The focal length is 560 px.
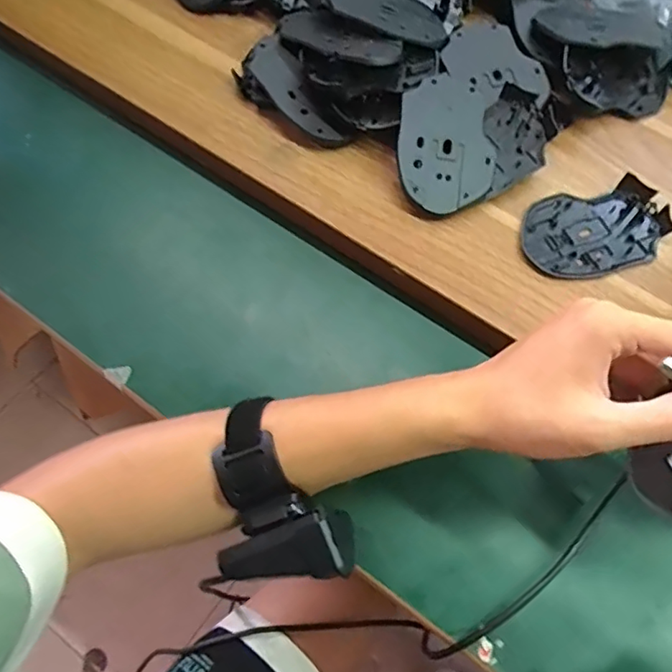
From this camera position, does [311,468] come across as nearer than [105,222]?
Yes

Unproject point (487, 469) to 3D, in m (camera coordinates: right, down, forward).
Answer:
(0.101, 0.090, 0.367)

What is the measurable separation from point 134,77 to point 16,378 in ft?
2.884

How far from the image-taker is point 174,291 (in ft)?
1.626

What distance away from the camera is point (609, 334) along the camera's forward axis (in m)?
0.265

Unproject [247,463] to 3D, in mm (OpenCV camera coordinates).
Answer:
(-48, 69, 301)

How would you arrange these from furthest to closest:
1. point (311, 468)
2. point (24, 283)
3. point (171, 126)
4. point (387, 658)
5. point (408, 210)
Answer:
1. point (387, 658)
2. point (24, 283)
3. point (171, 126)
4. point (408, 210)
5. point (311, 468)

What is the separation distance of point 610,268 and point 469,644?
0.277 metres

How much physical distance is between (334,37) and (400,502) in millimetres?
373

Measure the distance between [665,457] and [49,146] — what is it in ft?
1.830

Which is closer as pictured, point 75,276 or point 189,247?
point 189,247

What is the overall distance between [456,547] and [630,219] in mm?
282

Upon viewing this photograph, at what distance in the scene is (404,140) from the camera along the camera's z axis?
1.396ft

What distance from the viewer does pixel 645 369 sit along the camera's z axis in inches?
12.05

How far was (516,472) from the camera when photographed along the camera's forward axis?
1.201 ft

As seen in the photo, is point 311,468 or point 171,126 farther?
point 171,126

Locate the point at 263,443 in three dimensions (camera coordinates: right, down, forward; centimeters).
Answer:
(-4.0, 5.9, 30.4)

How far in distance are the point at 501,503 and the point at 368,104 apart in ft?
1.025

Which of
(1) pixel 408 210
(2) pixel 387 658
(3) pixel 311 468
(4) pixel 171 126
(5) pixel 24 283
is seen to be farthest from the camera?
(2) pixel 387 658

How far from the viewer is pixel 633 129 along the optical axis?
480 mm

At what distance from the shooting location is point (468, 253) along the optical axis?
0.412 metres

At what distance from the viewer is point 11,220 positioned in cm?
54.6

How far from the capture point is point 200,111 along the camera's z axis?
0.466 m
